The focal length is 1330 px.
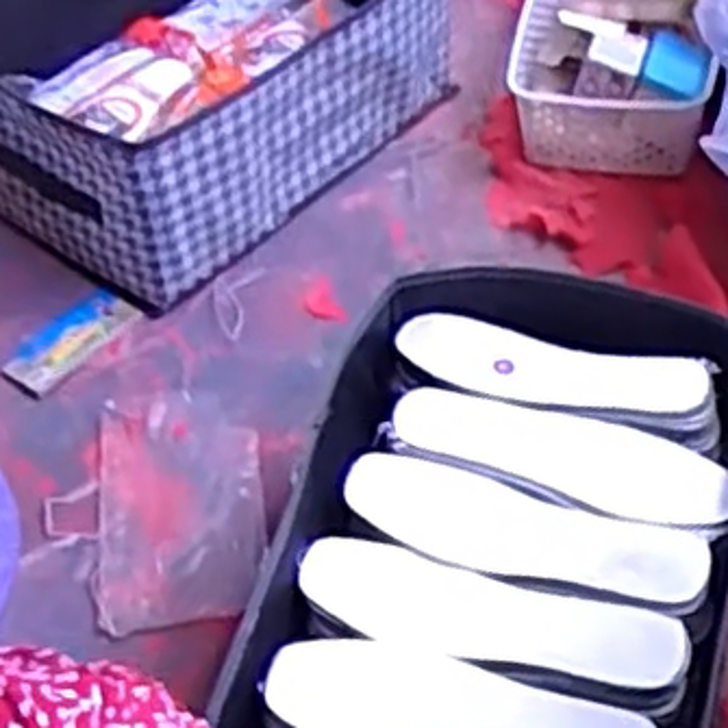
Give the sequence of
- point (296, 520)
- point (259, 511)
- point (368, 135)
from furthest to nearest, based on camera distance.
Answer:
point (368, 135)
point (259, 511)
point (296, 520)

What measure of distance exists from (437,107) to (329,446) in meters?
0.614

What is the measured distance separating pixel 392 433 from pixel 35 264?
1.803ft

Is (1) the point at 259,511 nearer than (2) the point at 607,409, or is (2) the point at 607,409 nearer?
(2) the point at 607,409

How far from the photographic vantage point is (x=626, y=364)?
948mm

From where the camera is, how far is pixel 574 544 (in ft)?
2.735

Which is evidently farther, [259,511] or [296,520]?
[259,511]

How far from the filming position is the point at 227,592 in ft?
3.371

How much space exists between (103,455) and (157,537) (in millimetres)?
105

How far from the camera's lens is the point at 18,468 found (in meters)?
1.106

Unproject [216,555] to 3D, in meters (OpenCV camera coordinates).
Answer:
(-0.115, 0.149, 1.039)

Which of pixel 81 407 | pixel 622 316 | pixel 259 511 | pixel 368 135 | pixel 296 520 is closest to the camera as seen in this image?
pixel 296 520

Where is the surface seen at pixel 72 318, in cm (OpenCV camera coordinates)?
(-26.7, -4.2, 124.3)

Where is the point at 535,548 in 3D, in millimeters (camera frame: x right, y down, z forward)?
(107, 116, 828)

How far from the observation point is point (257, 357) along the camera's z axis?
118.7 centimetres

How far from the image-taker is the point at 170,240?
117.6 cm

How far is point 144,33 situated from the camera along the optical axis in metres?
1.425

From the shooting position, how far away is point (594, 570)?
0.812 m

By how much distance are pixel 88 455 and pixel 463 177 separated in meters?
0.485

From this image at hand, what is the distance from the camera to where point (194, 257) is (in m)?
1.208

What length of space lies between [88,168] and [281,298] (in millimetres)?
208

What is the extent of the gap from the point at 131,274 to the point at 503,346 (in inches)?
16.08

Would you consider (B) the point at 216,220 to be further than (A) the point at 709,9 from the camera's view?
Yes
